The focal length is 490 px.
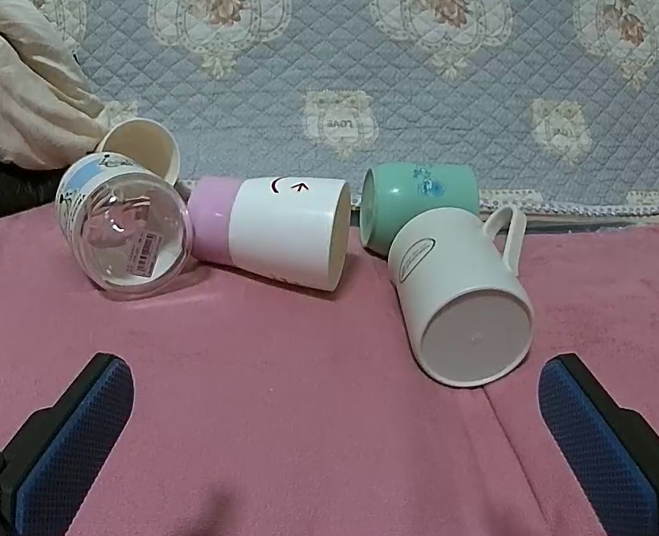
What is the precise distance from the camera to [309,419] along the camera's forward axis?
22.4 centimetres

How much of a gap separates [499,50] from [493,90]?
0.187ft

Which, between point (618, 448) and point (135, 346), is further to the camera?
point (135, 346)

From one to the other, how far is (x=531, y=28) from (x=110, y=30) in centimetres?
56.8

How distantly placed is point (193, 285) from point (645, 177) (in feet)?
1.960

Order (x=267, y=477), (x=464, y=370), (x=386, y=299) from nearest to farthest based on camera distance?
1. (x=267, y=477)
2. (x=464, y=370)
3. (x=386, y=299)

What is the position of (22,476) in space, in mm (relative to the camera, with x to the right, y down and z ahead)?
(-52, 37, 65)

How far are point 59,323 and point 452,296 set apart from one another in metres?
0.223

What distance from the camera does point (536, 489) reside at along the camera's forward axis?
20.2 cm

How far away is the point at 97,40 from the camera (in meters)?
0.550

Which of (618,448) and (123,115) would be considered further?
(123,115)

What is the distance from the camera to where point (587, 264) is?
1.314 feet

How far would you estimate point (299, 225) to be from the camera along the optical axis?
306mm

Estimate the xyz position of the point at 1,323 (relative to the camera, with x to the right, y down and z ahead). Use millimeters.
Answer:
(-189, 37, 235)

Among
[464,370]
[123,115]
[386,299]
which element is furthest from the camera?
[123,115]

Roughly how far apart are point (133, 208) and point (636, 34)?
0.698 meters

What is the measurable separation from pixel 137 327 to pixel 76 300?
0.166 ft

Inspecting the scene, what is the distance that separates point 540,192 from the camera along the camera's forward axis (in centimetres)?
54.2

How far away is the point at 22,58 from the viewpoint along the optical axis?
1.267 ft

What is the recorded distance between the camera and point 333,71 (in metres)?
0.560

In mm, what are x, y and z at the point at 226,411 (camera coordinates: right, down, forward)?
(-48, 68, 219)

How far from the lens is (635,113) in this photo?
0.564 meters

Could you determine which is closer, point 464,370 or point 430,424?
point 430,424
